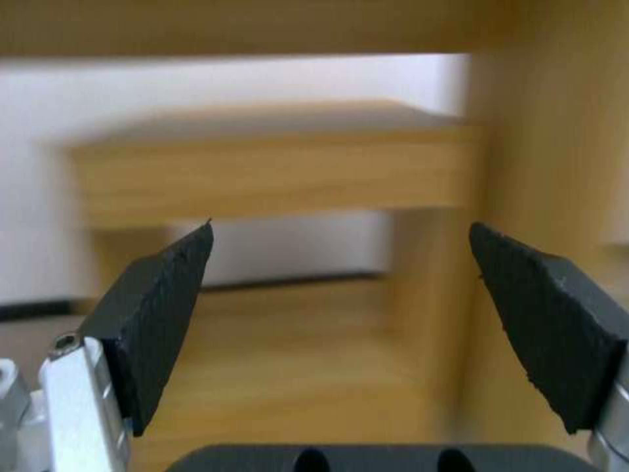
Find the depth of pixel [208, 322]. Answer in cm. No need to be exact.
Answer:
78
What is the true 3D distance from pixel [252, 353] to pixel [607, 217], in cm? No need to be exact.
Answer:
62
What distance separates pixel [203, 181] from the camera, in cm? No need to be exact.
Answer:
42
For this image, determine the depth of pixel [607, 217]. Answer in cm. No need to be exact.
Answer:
32
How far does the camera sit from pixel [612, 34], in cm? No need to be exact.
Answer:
30
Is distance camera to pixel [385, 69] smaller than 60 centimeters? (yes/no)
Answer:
no
